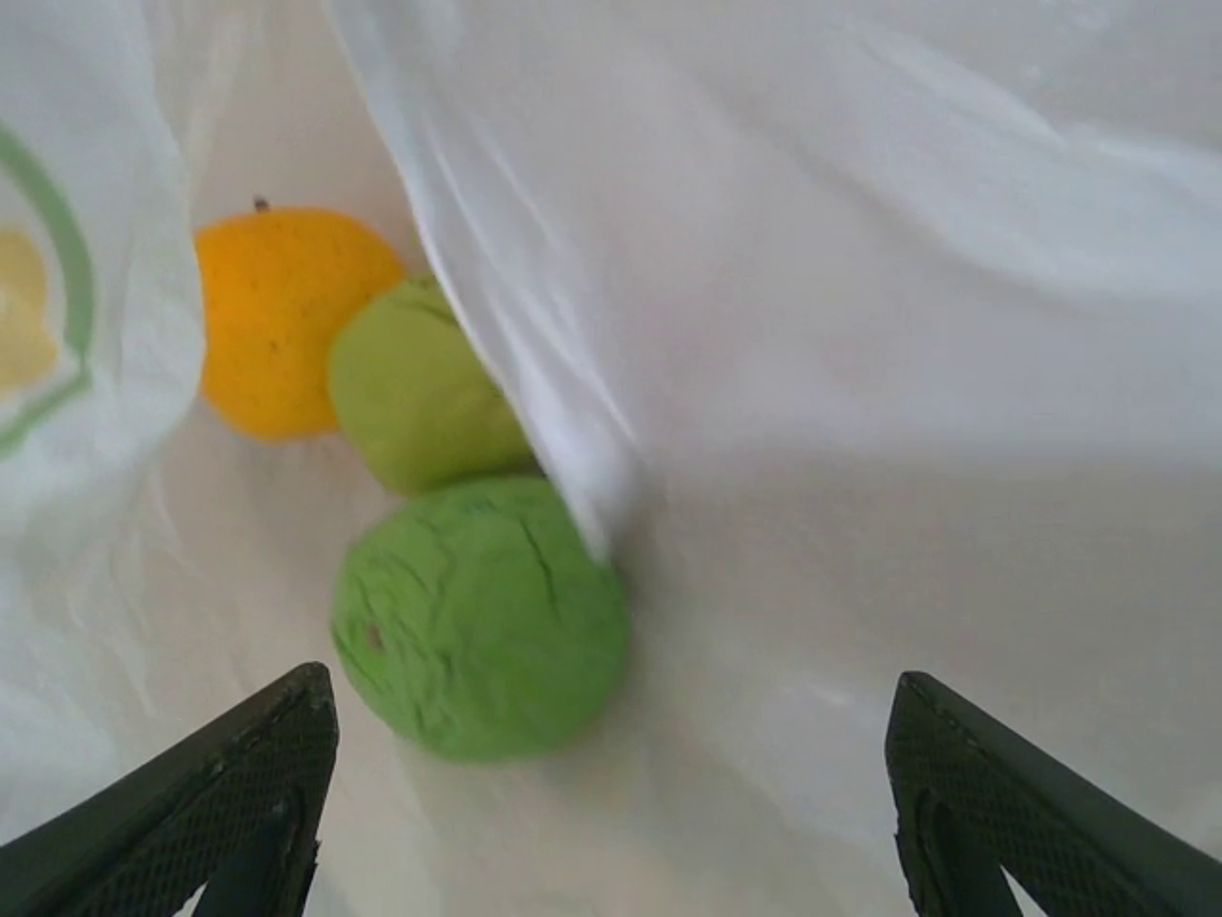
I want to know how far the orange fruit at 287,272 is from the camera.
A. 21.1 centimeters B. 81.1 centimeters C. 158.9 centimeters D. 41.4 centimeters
A.
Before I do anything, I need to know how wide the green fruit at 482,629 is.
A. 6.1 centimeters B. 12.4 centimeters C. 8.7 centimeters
A.
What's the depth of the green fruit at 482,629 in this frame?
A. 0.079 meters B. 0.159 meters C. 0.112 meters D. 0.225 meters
B.
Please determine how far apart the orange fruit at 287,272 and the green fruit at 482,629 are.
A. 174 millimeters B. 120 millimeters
B.
